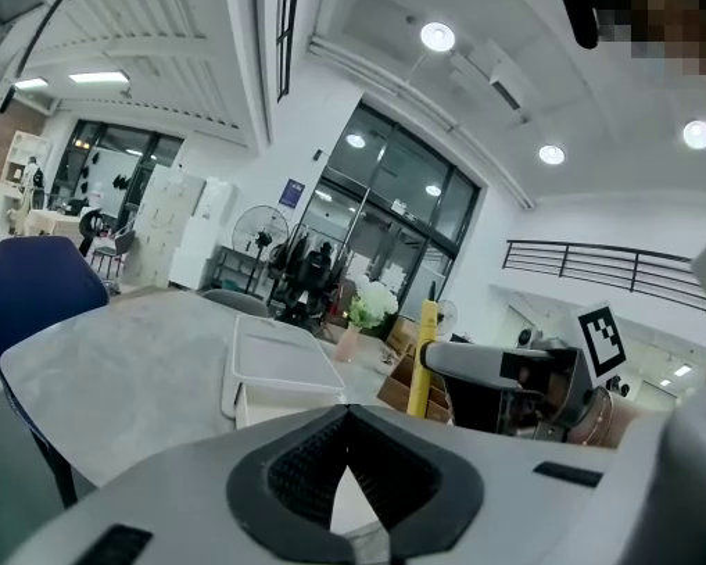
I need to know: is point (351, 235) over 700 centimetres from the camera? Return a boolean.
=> false
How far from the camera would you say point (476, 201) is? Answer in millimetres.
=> Point (476, 201) sits about 4769 millimetres away.
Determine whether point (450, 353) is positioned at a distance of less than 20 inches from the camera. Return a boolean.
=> true
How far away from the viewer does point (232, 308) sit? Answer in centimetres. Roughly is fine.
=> Close to 70 centimetres.
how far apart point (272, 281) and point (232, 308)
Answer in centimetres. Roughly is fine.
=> Best guess: 290 centimetres.
